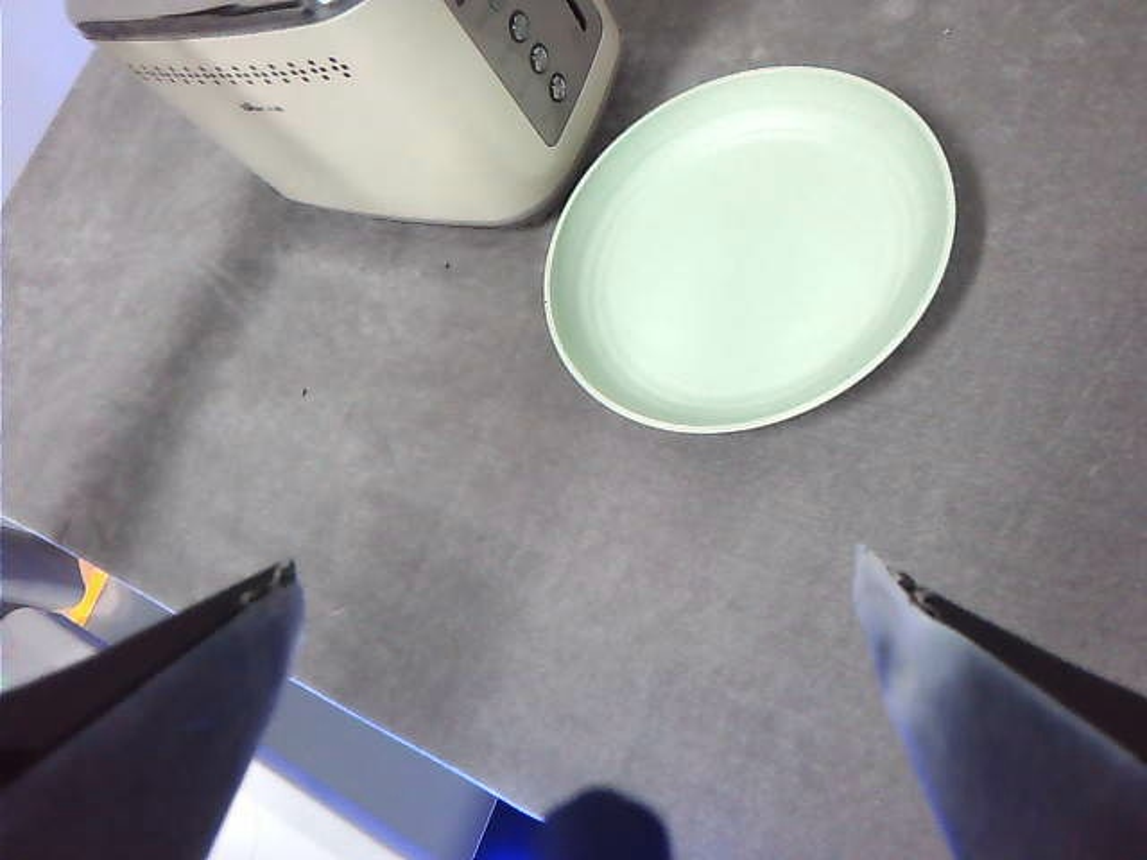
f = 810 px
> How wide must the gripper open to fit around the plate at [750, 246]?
19.8 cm.
